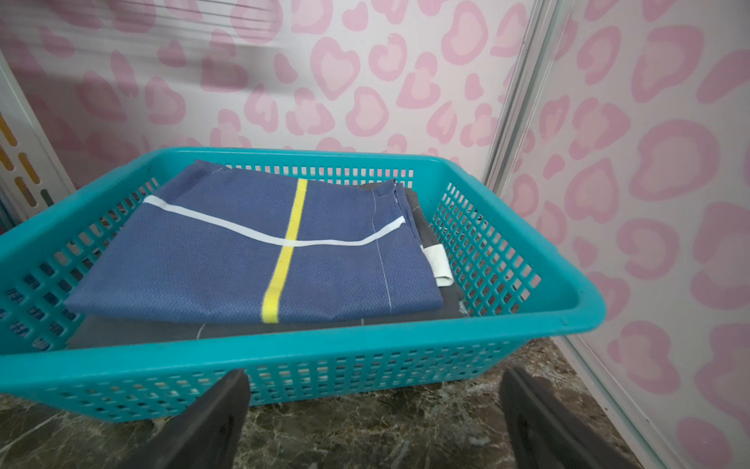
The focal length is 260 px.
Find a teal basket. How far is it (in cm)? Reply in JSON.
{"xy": [529, 297], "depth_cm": 19.6}
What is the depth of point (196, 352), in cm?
11.1
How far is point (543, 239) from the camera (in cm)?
20.4
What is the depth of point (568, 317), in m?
0.14
